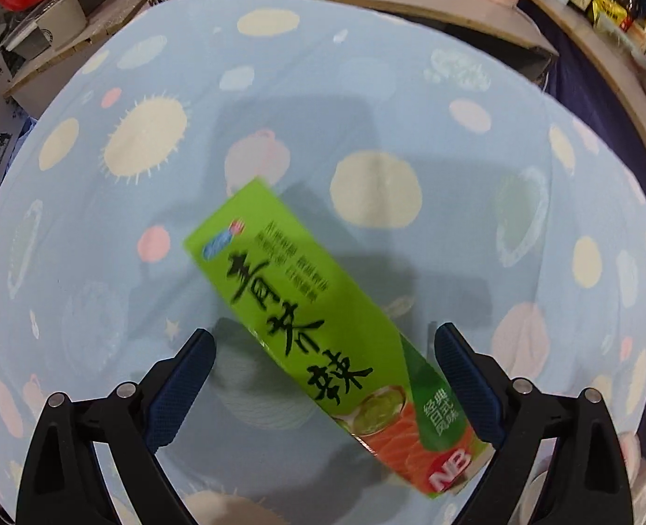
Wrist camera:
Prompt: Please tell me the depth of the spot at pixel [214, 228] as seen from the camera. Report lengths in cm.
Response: approx. 9.9 centimeters

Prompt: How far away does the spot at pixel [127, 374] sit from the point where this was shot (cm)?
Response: approx. 10.9 centimeters

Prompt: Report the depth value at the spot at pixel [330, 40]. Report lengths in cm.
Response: approx. 16.3 centimeters

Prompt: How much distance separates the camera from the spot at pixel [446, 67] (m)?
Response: approx. 0.160 meters

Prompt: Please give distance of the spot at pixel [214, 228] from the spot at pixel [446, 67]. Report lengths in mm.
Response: approx. 193 millimeters

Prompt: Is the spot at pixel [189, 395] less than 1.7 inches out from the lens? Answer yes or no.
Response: no

